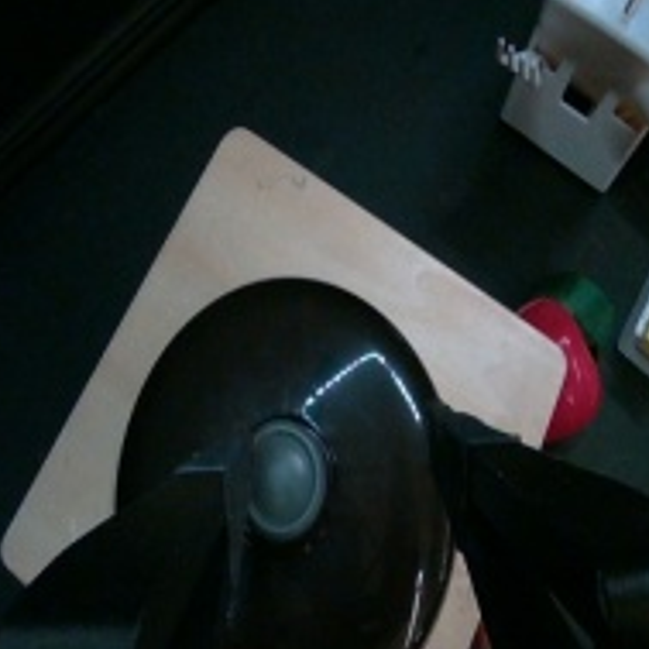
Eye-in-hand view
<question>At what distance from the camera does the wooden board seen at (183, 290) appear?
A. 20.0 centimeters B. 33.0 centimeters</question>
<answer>A</answer>
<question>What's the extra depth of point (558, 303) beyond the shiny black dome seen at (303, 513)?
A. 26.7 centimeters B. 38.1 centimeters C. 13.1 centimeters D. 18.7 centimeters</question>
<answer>C</answer>
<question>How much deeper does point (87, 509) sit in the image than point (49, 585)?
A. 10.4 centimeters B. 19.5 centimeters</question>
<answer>A</answer>
